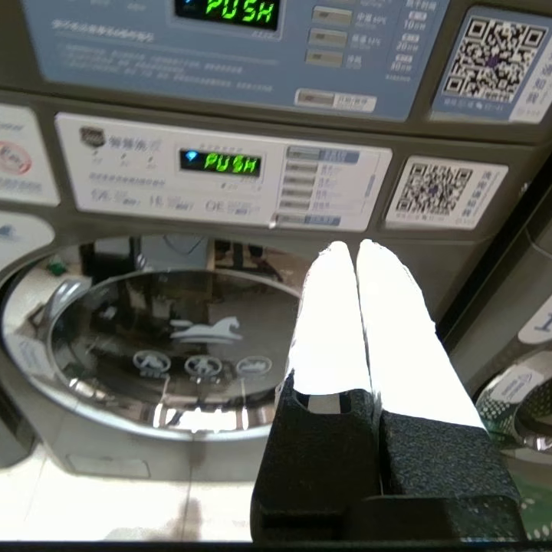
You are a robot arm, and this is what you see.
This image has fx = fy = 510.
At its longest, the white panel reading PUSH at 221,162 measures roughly twenty-eight centimetres.
